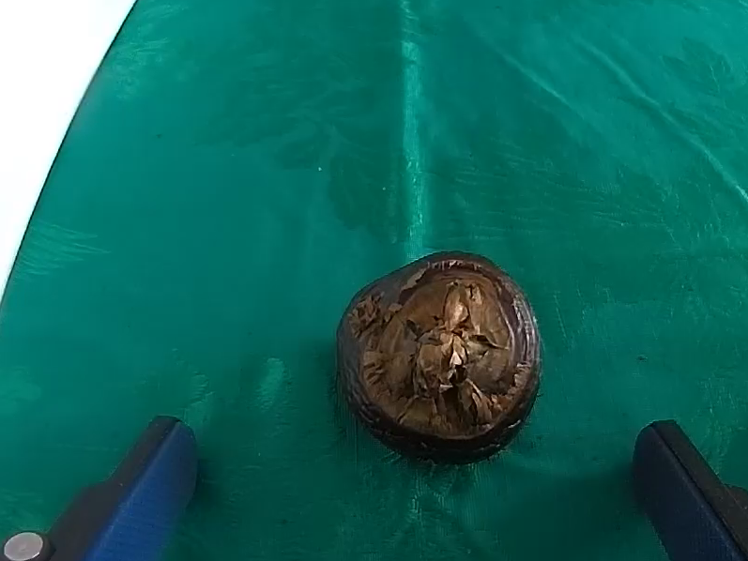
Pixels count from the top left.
**To pick up the dark brown wrinkled fruit @ (436, 347), how wide is it across?
(a) 8.3 cm (b) 3.9 cm (c) 0.8 cm (d) 1.8 cm**
b

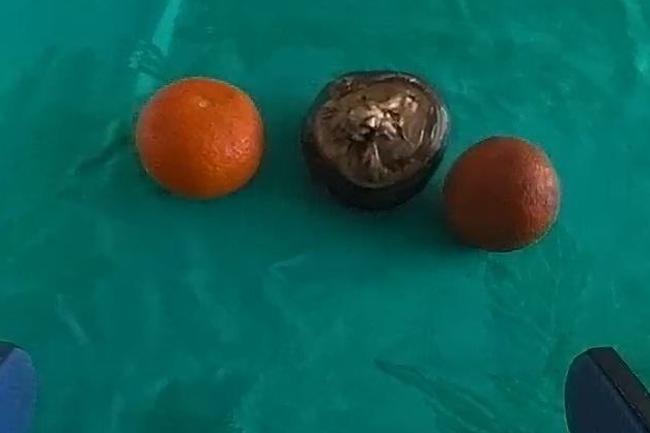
**To pick up the bright orange @ (198, 133), how wide is it across?
(a) 7.3 cm (b) 1.6 cm (c) 3.4 cm**
c

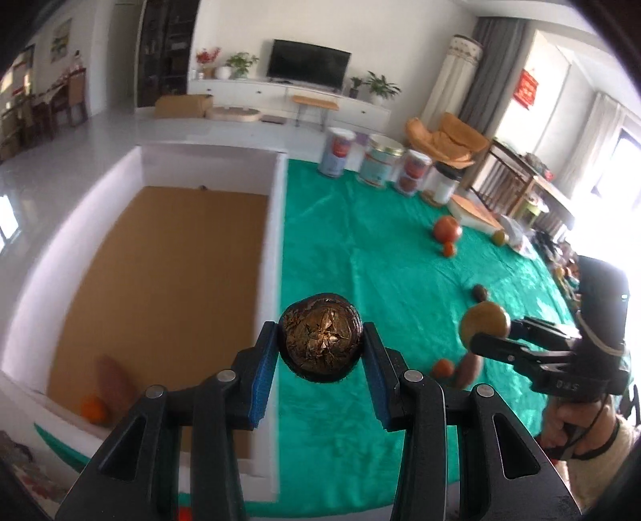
**To pick up the dark fruit @ (321, 328), how wide is it across?
(a) 7.7 cm (b) 3.6 cm (c) 1.7 cm**
b

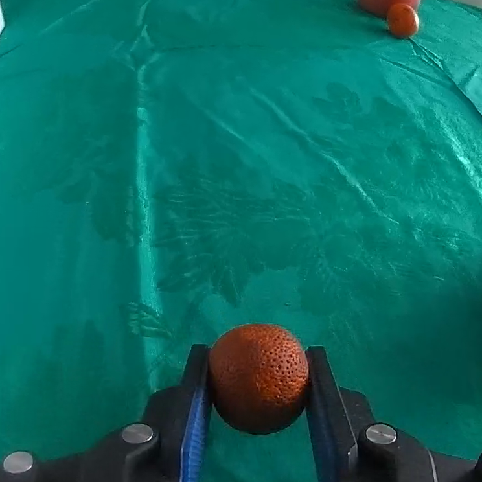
**To pick up the orange fruit @ (258, 363), how wide is it across?
(a) 3.6 cm (b) 5.2 cm (c) 7.4 cm (d) 2.6 cm**
d

